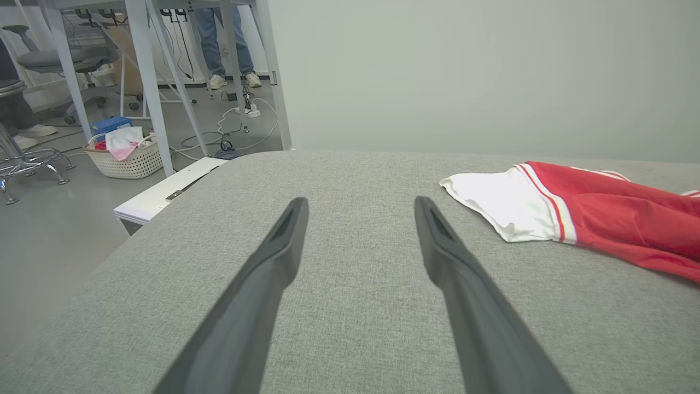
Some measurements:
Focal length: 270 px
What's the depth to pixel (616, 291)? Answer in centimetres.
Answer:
20.8
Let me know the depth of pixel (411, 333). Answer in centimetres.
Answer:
19.7
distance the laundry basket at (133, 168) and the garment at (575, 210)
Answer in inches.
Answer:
56.7
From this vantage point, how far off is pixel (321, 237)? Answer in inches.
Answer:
11.1
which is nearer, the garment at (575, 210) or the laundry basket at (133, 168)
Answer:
garment
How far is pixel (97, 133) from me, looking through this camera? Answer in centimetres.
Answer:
122.4
